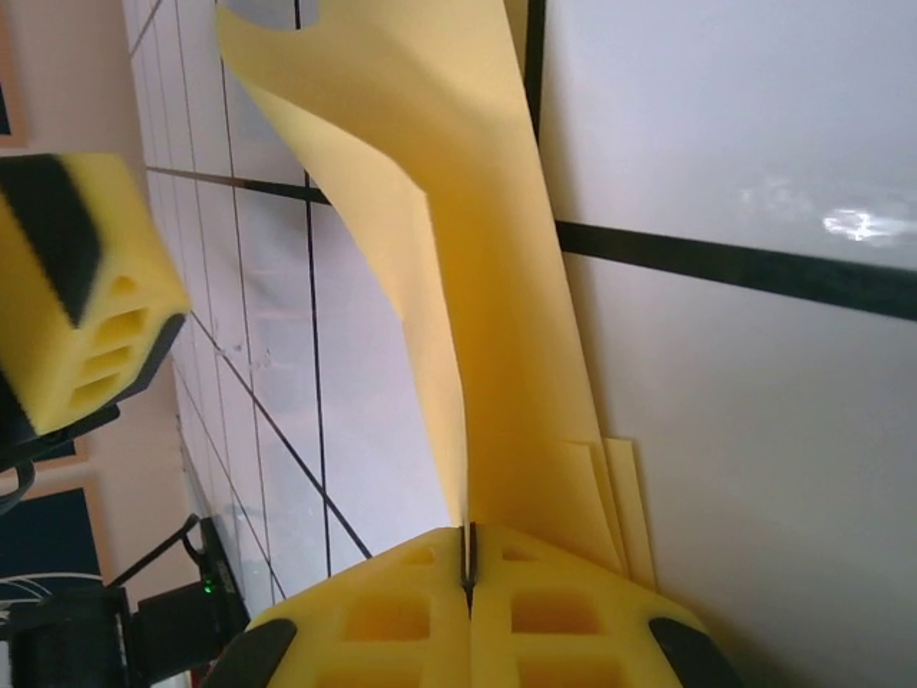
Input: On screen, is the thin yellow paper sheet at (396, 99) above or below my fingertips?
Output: The thin yellow paper sheet at (396, 99) appears above the fingertips in the photo.
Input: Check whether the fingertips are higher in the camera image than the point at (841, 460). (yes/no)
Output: No.
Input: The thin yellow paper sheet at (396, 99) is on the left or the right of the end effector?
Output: Left, I think.
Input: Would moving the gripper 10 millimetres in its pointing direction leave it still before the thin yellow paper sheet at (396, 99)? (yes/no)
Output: Yes
